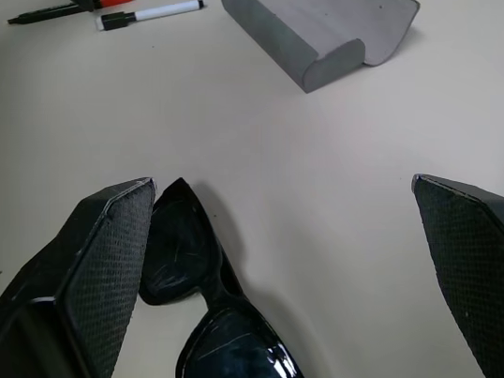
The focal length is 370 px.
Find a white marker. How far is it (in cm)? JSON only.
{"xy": [117, 20], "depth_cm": 36.8}
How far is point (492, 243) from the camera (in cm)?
6.8
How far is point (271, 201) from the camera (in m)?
0.23
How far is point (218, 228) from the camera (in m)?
0.23
